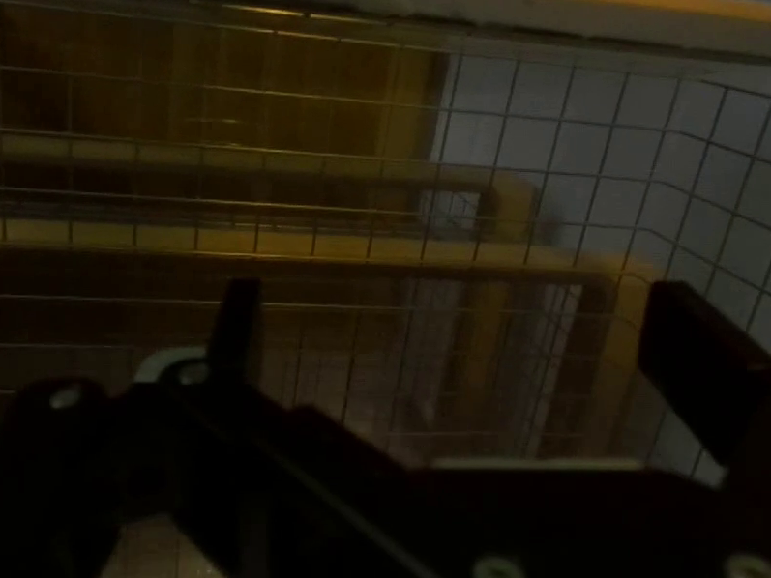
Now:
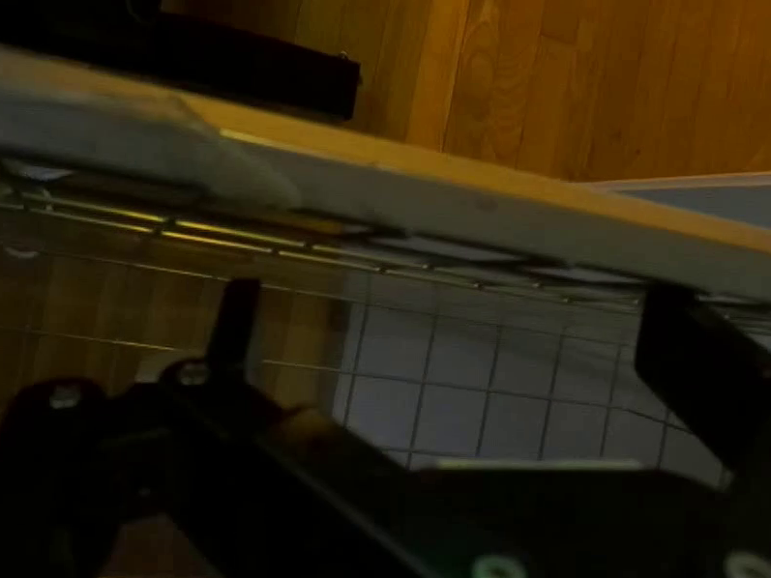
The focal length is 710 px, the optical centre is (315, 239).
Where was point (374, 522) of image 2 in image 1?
on the gripper
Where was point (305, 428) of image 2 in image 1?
on the gripper
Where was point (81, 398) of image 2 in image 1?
on the gripper
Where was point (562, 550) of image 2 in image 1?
on the gripper
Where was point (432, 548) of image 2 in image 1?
on the gripper
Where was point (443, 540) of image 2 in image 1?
on the gripper
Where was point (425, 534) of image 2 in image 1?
on the gripper
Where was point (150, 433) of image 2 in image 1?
on the gripper
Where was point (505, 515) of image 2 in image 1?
on the gripper
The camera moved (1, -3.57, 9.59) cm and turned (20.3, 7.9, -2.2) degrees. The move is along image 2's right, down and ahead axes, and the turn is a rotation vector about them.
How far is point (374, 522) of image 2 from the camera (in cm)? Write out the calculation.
Match in image 1: it moves with the camera, so can't triangulate
Depth ≈ 7.7 cm
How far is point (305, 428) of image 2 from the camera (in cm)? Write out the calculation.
Match in image 1: it moves with the camera, so can't triangulate
Depth ≈ 9.6 cm
